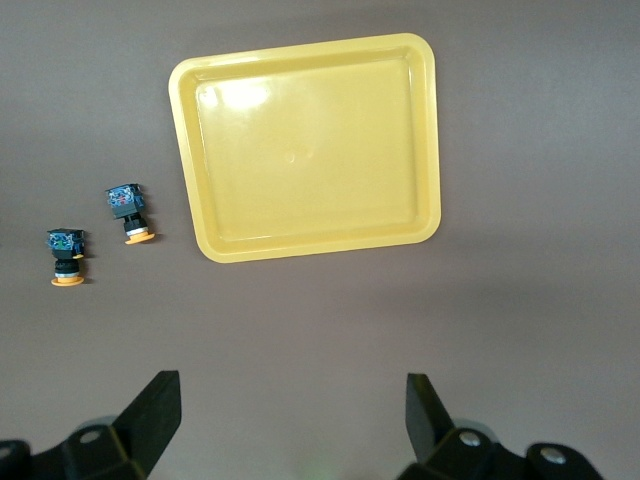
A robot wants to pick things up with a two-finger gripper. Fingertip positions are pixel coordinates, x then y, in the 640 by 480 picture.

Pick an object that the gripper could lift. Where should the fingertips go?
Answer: [[117, 183], [153, 239]]

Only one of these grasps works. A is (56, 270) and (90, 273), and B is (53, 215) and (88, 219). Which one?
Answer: A

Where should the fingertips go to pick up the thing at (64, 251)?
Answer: [[46, 245], [98, 252]]

